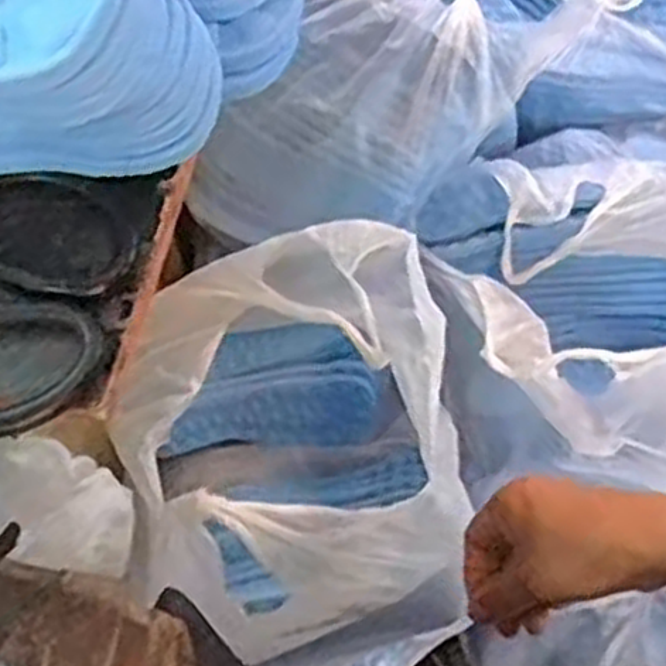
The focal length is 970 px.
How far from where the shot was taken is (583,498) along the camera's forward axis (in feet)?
1.560

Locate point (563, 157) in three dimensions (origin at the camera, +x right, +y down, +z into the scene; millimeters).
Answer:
(268, -204, 1115)

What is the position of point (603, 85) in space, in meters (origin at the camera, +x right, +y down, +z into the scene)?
(0.328, -0.300, 1.157)

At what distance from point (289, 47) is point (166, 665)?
0.295 metres

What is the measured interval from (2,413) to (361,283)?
1.676ft

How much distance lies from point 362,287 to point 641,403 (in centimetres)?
23.8

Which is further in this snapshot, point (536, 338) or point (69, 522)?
point (536, 338)

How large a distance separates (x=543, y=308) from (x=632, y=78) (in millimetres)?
401

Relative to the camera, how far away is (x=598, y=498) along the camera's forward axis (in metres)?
0.470

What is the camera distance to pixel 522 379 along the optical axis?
74.1cm

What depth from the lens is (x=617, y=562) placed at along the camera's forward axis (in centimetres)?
45.2

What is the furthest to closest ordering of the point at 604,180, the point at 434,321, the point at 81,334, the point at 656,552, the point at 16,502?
the point at 604,180 > the point at 434,321 > the point at 16,502 > the point at 656,552 > the point at 81,334

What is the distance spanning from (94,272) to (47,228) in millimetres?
26

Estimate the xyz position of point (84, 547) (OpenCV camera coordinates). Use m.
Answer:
(-0.162, 0.139, 0.648)

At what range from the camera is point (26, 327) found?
338mm

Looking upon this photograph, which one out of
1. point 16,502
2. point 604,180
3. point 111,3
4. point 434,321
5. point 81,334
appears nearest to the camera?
point 111,3

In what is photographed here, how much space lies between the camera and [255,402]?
934mm

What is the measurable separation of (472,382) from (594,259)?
15.7cm

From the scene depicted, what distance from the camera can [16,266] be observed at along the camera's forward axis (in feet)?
1.133

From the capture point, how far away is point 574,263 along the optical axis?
0.872 metres

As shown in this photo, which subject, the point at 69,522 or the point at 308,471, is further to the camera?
the point at 308,471

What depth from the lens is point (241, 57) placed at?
0.366m
